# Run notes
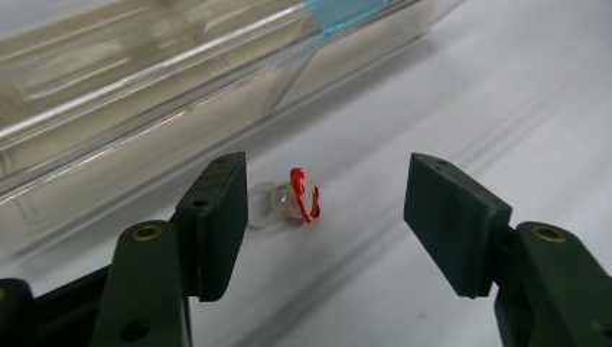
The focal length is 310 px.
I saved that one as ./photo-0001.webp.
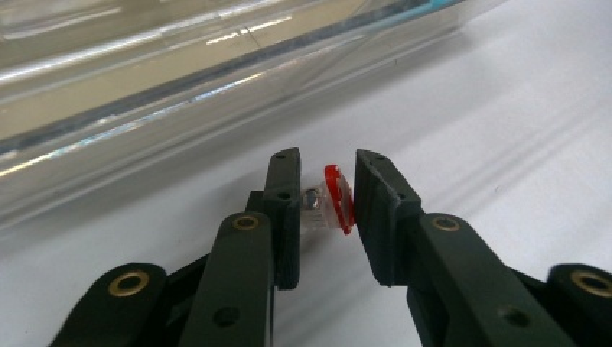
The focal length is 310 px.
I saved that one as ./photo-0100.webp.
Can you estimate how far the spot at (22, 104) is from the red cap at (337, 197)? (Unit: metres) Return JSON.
{"estimate_m": 0.13}
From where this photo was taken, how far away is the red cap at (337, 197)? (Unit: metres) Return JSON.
{"estimate_m": 0.10}
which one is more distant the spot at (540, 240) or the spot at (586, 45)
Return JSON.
{"estimate": "spot at (586, 45)"}
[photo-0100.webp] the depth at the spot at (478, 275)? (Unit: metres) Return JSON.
{"estimate_m": 0.05}
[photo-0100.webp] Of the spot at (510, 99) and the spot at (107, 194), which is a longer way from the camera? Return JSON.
{"estimate": "spot at (510, 99)"}
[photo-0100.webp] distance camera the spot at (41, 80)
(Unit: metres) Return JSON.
{"estimate_m": 0.13}
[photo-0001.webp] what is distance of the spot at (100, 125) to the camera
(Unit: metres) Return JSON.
{"estimate_m": 0.16}
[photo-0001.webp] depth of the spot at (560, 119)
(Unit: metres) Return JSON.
{"estimate_m": 0.17}
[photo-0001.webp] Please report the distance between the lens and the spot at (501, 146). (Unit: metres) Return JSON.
{"estimate_m": 0.16}
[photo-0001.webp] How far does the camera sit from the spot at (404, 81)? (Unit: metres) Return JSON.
{"estimate_m": 0.18}
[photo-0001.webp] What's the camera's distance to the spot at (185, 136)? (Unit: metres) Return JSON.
{"estimate_m": 0.16}
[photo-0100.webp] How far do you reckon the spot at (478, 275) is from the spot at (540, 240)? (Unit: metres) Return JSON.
{"estimate_m": 0.11}
